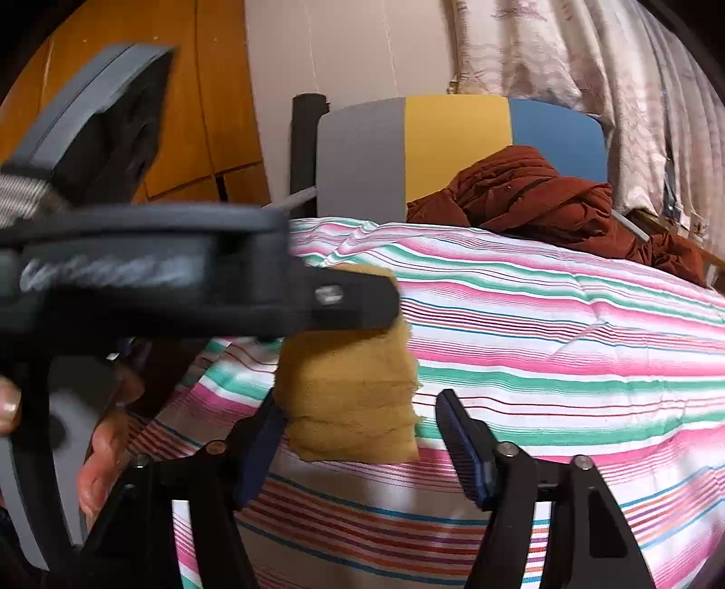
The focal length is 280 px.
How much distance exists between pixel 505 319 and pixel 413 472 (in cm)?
15.8

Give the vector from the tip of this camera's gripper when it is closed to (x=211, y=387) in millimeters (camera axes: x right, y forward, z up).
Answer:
(-103, 37, -11)

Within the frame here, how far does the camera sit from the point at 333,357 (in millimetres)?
97

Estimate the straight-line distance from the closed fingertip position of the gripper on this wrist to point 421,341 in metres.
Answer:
0.089

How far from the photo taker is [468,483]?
7.0 cm

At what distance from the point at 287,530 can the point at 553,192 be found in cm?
44.8

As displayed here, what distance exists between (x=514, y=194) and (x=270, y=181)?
4.795 ft

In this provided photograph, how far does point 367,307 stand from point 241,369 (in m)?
0.140

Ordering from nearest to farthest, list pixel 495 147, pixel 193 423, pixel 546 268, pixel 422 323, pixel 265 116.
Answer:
1. pixel 193 423
2. pixel 422 323
3. pixel 546 268
4. pixel 495 147
5. pixel 265 116

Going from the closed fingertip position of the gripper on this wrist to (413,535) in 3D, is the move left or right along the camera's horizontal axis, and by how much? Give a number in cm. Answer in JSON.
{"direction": "right", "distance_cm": 2.2}

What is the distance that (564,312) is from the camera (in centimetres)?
21.8

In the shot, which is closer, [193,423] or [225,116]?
[193,423]

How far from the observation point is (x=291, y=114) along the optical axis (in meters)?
1.143

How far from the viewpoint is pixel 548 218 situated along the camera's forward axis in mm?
315

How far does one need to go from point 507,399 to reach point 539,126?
981 millimetres

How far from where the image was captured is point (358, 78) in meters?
0.931

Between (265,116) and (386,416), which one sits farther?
(265,116)

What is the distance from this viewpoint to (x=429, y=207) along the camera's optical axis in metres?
0.498

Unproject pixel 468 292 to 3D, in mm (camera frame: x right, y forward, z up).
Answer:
(104, 255, 24)

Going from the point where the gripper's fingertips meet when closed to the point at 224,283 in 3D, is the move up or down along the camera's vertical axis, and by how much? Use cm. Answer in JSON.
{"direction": "up", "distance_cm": 4.2}

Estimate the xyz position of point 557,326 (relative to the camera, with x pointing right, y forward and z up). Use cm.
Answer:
(17.4, 20.3, -0.8)

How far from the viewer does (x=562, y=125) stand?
0.588 meters

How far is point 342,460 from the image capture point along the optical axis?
0.399 feet

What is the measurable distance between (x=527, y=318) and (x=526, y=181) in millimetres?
239

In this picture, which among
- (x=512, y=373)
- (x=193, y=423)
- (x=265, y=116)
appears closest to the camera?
(x=193, y=423)

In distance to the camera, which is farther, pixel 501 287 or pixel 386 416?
pixel 501 287

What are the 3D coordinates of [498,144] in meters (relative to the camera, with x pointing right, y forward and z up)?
(0.451, 0.708, 0.570)
